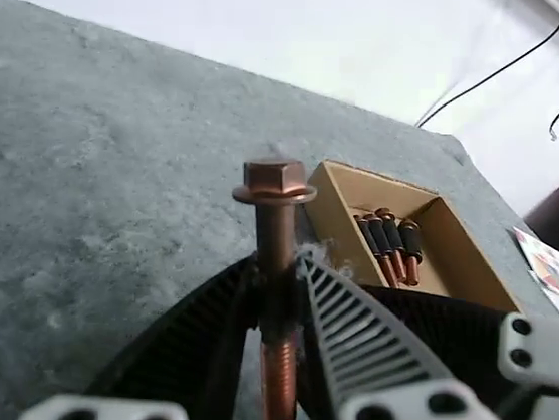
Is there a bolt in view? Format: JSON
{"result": true}
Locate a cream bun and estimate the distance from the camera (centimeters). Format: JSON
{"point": null, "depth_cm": null}
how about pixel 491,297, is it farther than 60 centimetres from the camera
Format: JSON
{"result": false}
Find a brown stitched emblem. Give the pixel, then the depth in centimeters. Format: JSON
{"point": null, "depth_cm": null}
